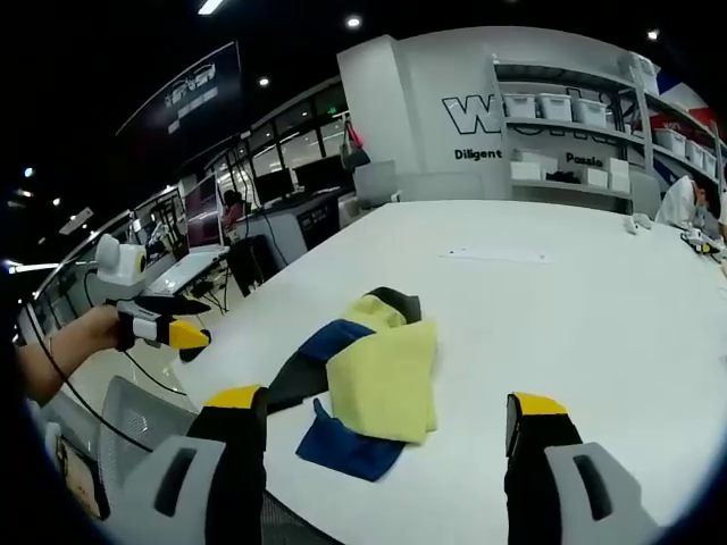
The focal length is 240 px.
viewer distance to the point at [336, 437]: 217 mm
lens-to-point at [468, 382] distance: 263 mm
which farther the point at [289, 103] or the point at [520, 178]: the point at [289, 103]
depth of the point at [486, 472]: 159 mm
